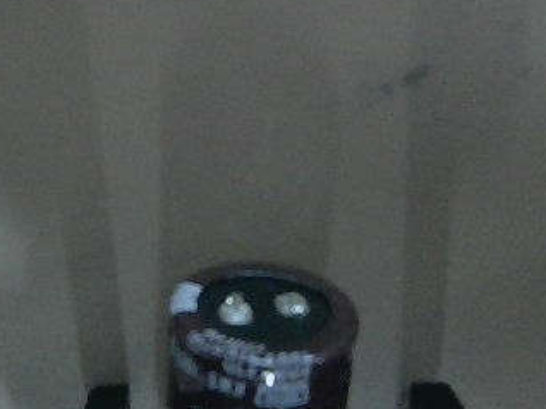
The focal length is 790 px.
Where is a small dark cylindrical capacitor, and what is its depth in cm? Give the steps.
Position in the image: (263, 335)
Endpoints: (171, 406), (343, 408)
Size in the image = √((343 - 171)² + (408 - 406)²) = 172 px
Physical size ≈ 2.7 cm
Depth = focal length · physical size / size in the image = 790 · 2.7 / 172 = 12.4 cm
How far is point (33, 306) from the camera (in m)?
0.145
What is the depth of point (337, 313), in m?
0.130
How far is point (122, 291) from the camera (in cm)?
14.6
